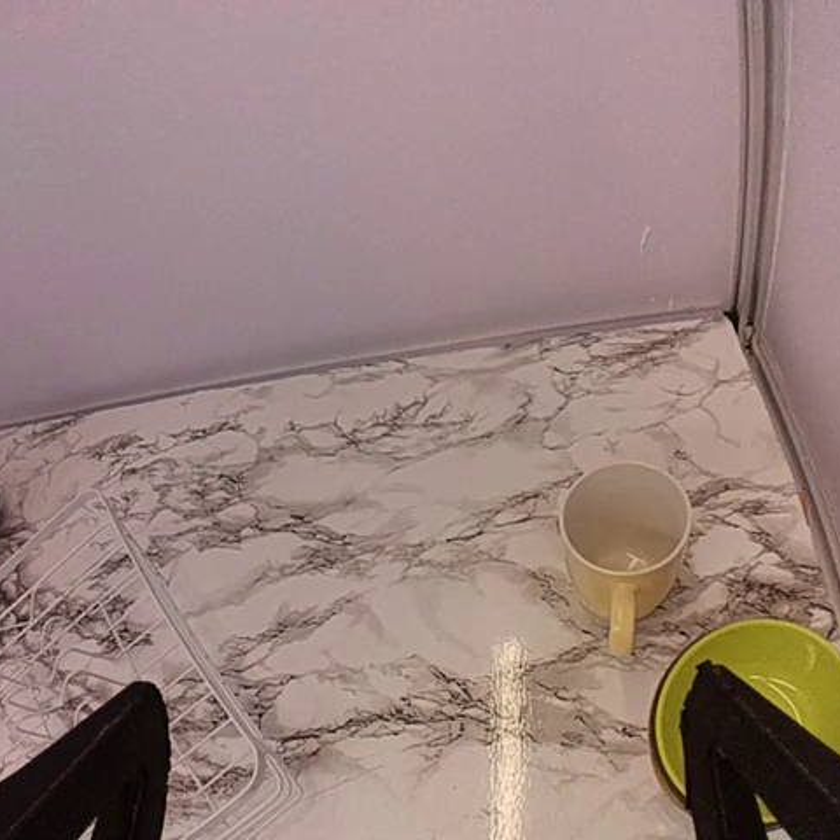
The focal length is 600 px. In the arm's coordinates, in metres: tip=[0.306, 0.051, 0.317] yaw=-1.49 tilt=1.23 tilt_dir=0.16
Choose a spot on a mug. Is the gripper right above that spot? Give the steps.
Mug: at (627, 511)
Going straight down, the gripper lands at: (537, 831)
Offset right in the image ≈ 0.086 m
Offset up in the image ≈ 0.190 m
Image right, in the arm's axes = (cos(yaw), sin(yaw)) = (cos(-1.49), sin(-1.49)) = (0.081, -0.997)
Image up, in the arm's axes = (-sin(yaw), cos(yaw)) = (0.997, 0.081)
Move = offset right · image right + offset up · image up = 0.086 · (0.081, -0.997) + 0.190 · (0.997, 0.081) = (0.196, -0.070) m
New position = tip + move = (0.306, 0.051) + (0.196, -0.070) = (0.502, -0.019) m
Length of the move = √(0.196² + (-0.070)²) = 0.208 m
Lined up (within 0.02 m)? 0.208 ≥ 0.02, so no
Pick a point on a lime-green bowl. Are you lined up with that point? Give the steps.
Lime-green bowl: at (790, 664)
Going straight down, the gripper lands at: (537, 831)
Offset right in the image ≈ 0.158 m
Offset up in the image ≈ 0.061 m
Image right, in the arm's axes = (cos(yaw), sin(yaw)) = (cos(-1.49), sin(-1.49)) = (0.081, -0.997)
Image up, in the arm's axes = (-sin(yaw), cos(yaw)) = (0.997, 0.081)
Move = offset right · image right + offset up · image up = 0.158 · (0.081, -0.997) + 0.061 · (0.997, 0.081) = (0.074, -0.153) m
New position = tip + move = (0.306, 0.051) + (0.074, -0.153) = (0.380, -0.102) m
Length of the move = √(0.074² + (-0.153)²) = 0.170 m
Lined up (within 0.02 m)? 0.170 ≥ 0.02, so no
